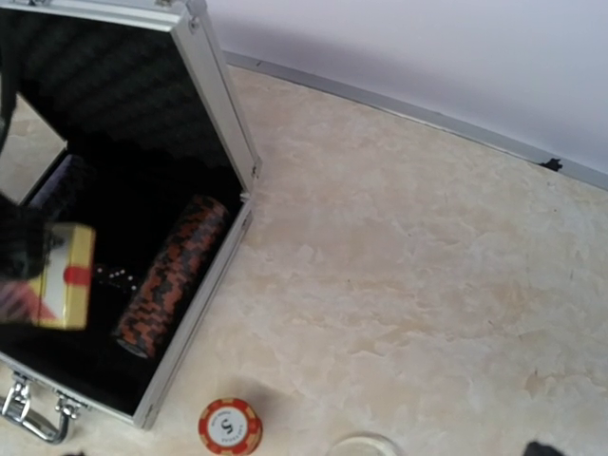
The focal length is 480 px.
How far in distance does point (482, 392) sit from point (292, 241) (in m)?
0.204

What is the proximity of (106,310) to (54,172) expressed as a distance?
0.146 m

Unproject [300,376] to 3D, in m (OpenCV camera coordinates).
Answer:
(0.001, 0.113, 0.362)

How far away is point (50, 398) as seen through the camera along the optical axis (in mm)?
348

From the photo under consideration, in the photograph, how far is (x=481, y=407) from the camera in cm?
34.6

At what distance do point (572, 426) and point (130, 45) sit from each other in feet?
1.348

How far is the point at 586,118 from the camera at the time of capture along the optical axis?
0.455 meters

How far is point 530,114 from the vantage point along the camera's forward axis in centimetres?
48.5

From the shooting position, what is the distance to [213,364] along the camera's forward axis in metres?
0.367

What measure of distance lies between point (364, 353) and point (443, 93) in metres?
0.311

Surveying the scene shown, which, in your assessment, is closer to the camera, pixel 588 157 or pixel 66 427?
pixel 66 427

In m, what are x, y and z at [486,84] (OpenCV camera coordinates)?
(0.199, -0.153, 0.483)

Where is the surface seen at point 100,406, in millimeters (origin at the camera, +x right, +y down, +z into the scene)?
(-140, 125, 315)

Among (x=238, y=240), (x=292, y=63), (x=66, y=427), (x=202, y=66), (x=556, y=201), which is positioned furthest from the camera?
(x=292, y=63)

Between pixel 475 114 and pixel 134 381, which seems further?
pixel 475 114

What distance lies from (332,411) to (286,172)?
23.2cm

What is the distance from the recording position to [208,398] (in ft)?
1.155

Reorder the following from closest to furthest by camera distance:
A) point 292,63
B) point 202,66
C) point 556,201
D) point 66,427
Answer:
1. point 202,66
2. point 66,427
3. point 556,201
4. point 292,63

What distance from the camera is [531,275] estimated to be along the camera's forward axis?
408 mm

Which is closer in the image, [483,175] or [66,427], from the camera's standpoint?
[66,427]

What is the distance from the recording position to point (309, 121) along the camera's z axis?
0.513 m

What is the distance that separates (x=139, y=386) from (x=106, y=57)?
22.6 cm

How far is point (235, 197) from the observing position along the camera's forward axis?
1.352ft
